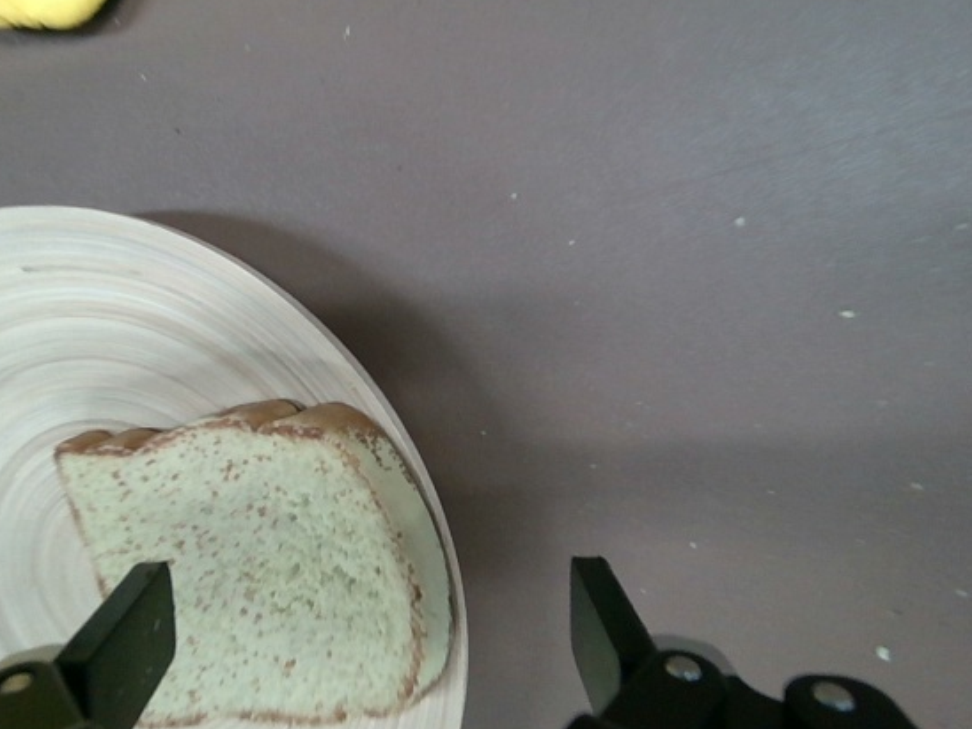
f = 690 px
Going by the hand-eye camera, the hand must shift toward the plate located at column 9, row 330 up.
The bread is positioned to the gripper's left.
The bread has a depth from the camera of 22 centimeters.
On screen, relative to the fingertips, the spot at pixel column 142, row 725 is lower.
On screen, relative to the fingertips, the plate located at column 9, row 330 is higher.
